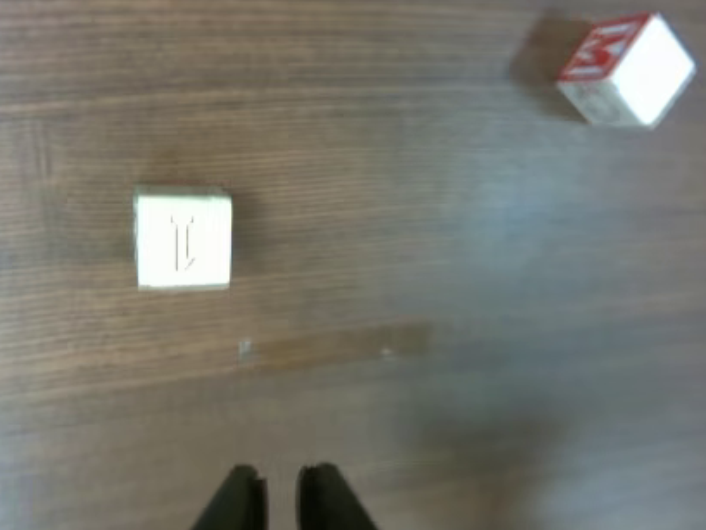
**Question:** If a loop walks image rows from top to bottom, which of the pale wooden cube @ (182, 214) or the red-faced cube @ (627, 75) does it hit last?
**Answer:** the pale wooden cube

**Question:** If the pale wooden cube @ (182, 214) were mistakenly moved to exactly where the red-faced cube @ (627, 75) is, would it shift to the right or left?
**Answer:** right

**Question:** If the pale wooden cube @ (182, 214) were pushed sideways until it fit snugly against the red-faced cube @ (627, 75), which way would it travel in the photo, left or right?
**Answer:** right

